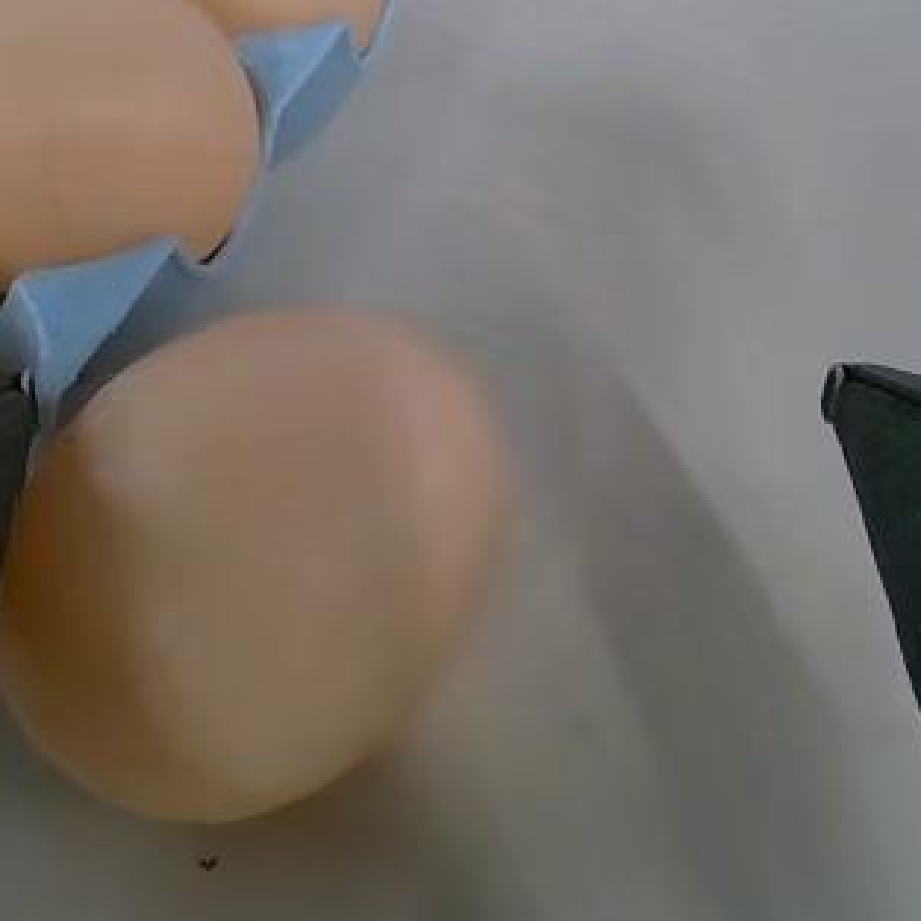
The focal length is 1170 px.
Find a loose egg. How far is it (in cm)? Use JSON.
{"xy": [242, 548], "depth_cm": 9.1}
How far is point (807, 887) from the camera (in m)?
0.099
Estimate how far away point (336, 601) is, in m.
0.092
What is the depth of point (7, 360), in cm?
11.6
